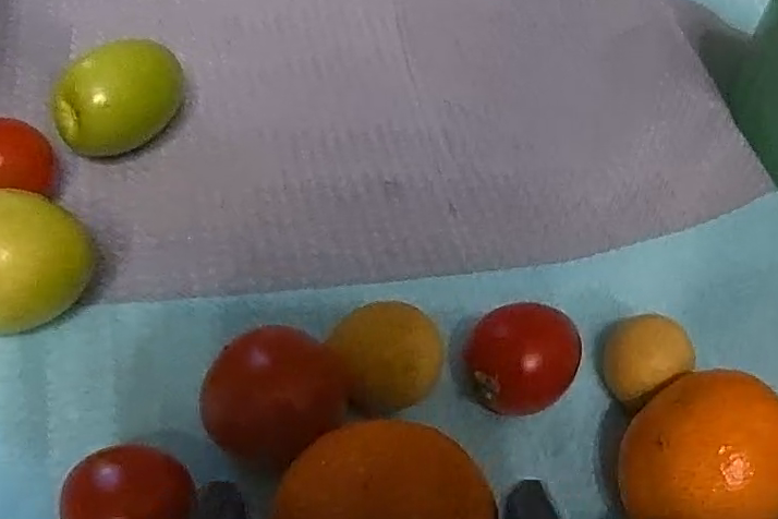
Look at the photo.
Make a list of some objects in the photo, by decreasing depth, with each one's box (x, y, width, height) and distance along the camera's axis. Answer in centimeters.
1. small yellow fruit: [601, 314, 95, 97], 16.4 cm
2. red cherry tomato: [463, 303, 119, 114], 15.3 cm
3. small yellow fruit: [328, 301, 117, 116], 14.8 cm
4. red cherry tomato: [200, 326, 148, 145], 13.1 cm

